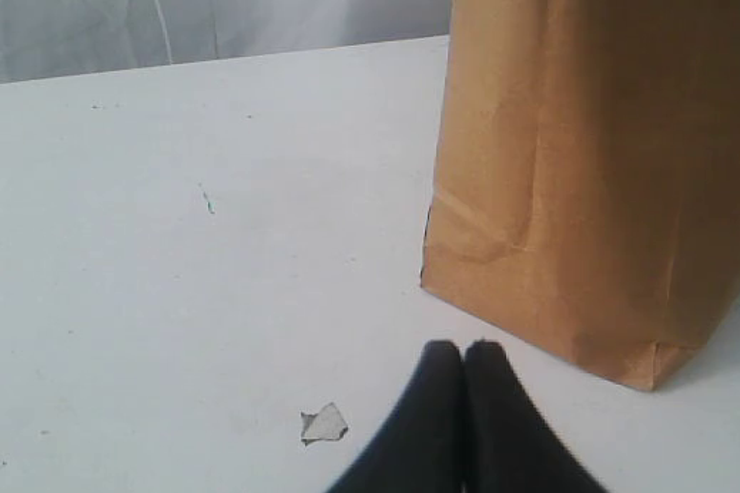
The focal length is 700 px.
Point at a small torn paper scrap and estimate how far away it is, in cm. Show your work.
Position in the image: (324, 425)
Endpoints: (301, 434), (342, 418)
Size in the image = √((342 − 301)² + (434 − 418)²) = 44 px
True size ≈ 1.9 cm
Distance from the camera = focal length × true size / size in the image = 700 × 1.9 / 44 = 30.2 cm
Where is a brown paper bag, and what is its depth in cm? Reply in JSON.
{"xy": [648, 43], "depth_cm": 25.3}
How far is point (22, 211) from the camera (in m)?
0.448
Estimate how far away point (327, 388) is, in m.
0.332
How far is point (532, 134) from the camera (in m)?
0.294
